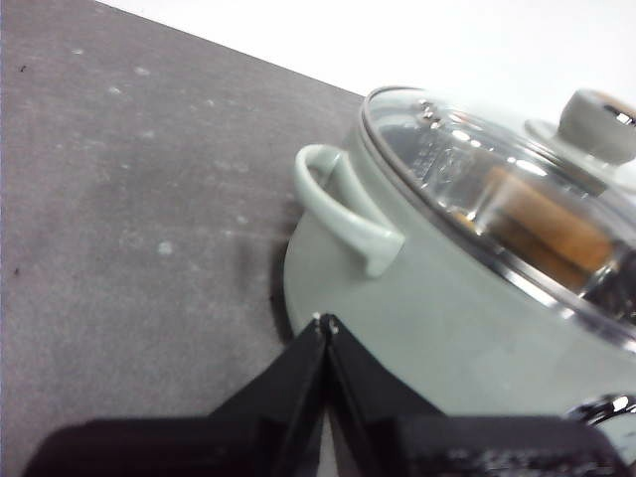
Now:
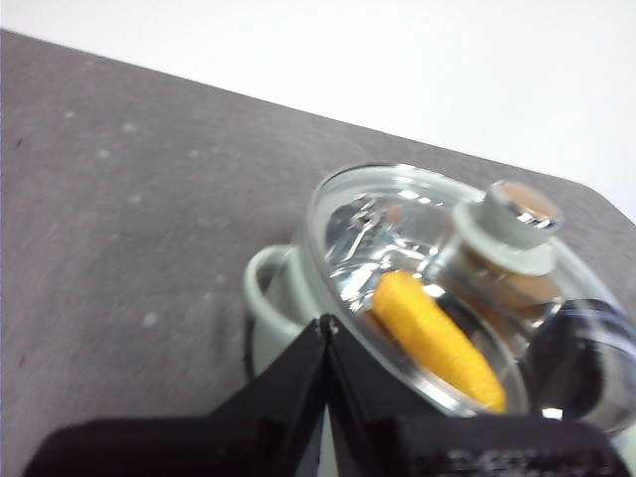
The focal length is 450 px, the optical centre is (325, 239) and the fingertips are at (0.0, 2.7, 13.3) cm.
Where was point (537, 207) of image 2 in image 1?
[629, 111]
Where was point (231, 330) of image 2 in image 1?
[255, 269]
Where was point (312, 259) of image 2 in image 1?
[371, 155]
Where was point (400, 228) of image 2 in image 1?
[449, 170]
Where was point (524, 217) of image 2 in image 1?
[622, 118]
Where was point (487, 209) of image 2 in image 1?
[575, 113]
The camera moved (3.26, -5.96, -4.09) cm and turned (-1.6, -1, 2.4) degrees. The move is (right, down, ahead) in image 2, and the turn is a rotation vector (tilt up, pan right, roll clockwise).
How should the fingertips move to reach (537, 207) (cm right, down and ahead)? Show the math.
Match in image 1: (629, 111)
Lens distortion: small
With the camera's turn undone = (629, 111) rotated by (1.6, 1, -2.4) degrees = (637, 83)
Parallax in y = 83 - 207 = -124 px
Pixels from centre = 83 - 239 = -156 px
Depth = (focal length * move down - pixels from centre * move ahead) / parallax = (450 * (-5.96) - (-156) * (-4.09)) / (-124) = (-2682 - 638.04) / (-124) = -3320.04 / (-124) = 26.8 cm
Right of the camera = (x - centre x) * depth / focal length = (537 - 325) * 26.8 / 450 = 12.6 cm
Down from the camera = (y - centre y) * depth / focal length = (207 - 239) * 26.8 / 450 = -1.9 cm
From the fingertips = (right, down, depth) - fingertips = (12.6, -1.9, 26.8) - (0.0, 2.7, 13.3) = (12.6, -4.6, 13.5) cm
Between the fingers? no
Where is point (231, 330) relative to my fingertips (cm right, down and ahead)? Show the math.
Match in image 1: (255, 269)
Lens distortion: small
With the camera's turn undone = (255, 269) rotated by (1.6, 1, -2.4) degrees = (264, 259)
Parallax in y = 259 - 330 = -71 px
Pixels from centre = 259 - 239 = 20 px
Depth = (focal length * move down - pixels from centre * move ahead) / parallax = (450 * (-5.96) - 20 * (-4.09)) / (-71) = (-2682 - (-81.8)) / (-71) = -2600.2 / (-71) = 36.6 cm
Right of the camera = (x - centre x) * depth / focal length = (231 - 325) * 36.6 / 450 = -7.6 cm
Down from the camera = (y - centre y) * depth / focal length = (330 - 239) * 36.6 / 450 = 7.4 cm
From the fingertips = (right, down, depth) - fingertips = (-7.6, 7.4, 36.6) - (0.0, 2.7, 13.3) = (-7.6, 4.7, 23.3) cm
Between the fingers? no
